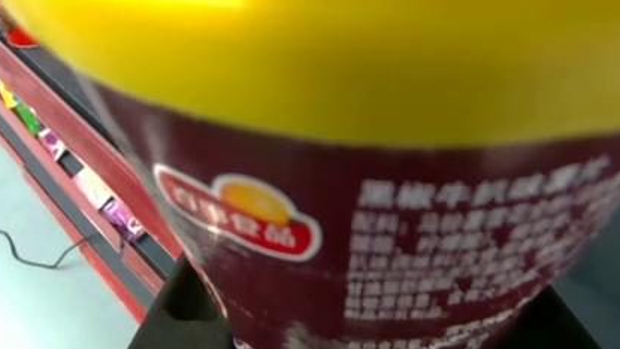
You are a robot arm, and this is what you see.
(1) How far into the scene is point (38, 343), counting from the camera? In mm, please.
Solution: 1275 millimetres
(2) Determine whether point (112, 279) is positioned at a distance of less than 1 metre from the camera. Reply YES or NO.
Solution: NO
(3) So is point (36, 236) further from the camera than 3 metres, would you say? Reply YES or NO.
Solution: NO
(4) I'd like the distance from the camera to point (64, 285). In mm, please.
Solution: 1369 millimetres
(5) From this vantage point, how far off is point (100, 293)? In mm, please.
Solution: 1337 millimetres
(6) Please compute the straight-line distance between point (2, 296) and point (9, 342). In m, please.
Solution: 0.15 metres
